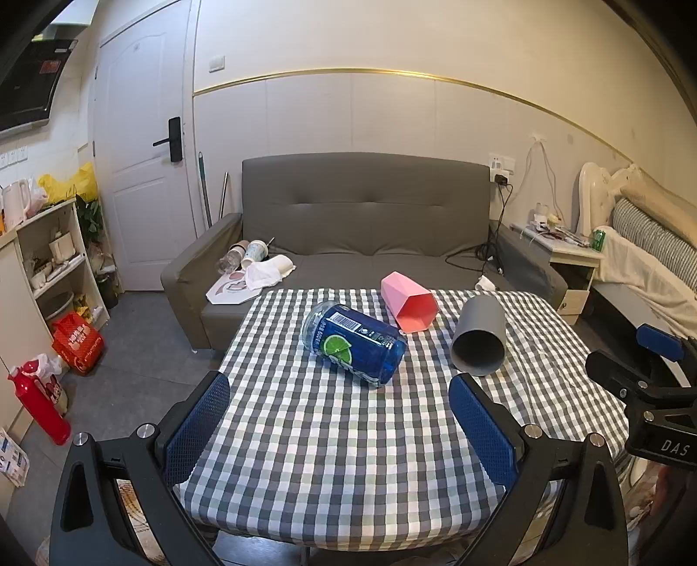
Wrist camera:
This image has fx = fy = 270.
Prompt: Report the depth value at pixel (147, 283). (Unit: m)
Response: 1.491 m

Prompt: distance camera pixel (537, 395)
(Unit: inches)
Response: 10.1 in

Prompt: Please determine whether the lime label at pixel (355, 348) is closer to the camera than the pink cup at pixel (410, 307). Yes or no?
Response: yes

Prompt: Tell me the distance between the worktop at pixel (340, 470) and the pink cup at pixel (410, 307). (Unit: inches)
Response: 10.0 in

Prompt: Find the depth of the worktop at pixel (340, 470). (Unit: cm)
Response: 20.5 cm

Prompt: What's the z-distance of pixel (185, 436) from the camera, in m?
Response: 0.067 m

